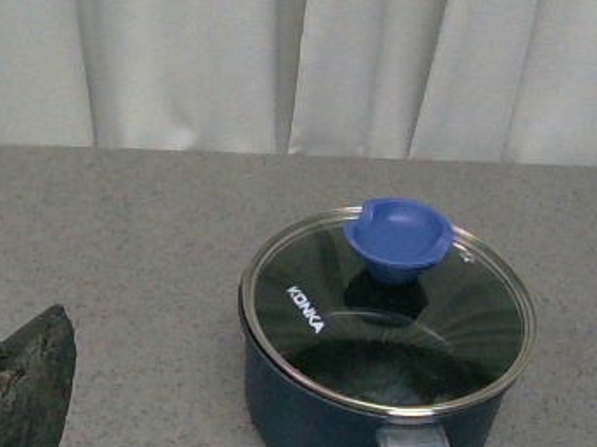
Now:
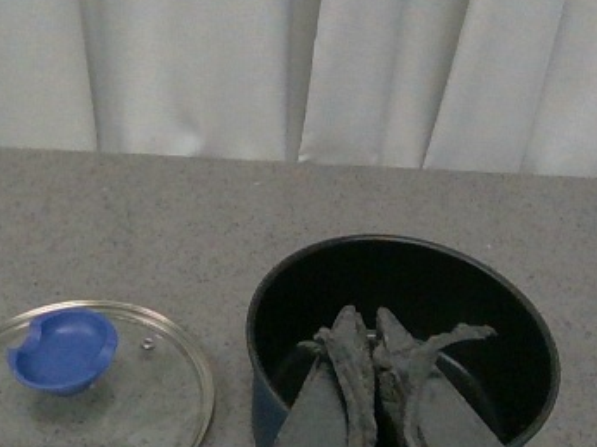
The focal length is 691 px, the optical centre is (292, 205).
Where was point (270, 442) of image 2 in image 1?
[262, 409]
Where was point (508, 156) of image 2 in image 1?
[489, 145]
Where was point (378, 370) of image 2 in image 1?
on the gripper
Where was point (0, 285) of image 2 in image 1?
[4, 271]
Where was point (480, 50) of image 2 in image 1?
[460, 44]
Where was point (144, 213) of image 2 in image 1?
[140, 203]
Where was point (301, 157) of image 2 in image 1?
[290, 150]
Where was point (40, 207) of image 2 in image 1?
[40, 199]
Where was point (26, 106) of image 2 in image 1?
[25, 103]
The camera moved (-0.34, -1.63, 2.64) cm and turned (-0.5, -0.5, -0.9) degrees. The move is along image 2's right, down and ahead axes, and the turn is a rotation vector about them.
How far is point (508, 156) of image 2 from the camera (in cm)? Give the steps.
In image 1: (489, 145)
Lens distortion: small
Corrected for the turn = (489, 145) rotated by (0.5, 0.5, 0.9) degrees = (497, 142)
Shift in y = 142 - 156 = -14 px
Pixels from centre = 142 - 205 = -63 px
Depth = (focal length * move down - pixels from centre * move ahead) / shift = (691 * (-1.63) - (-63) * 2.64) / (-14) = (-1126.33 - (-166.32)) / (-14) = -960.01 / (-14) = 68.6 cm
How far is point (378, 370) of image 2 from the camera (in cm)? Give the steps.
In image 1: it moves with the camera, so can't triangulate
Depth by eye ≈ 8.5 cm
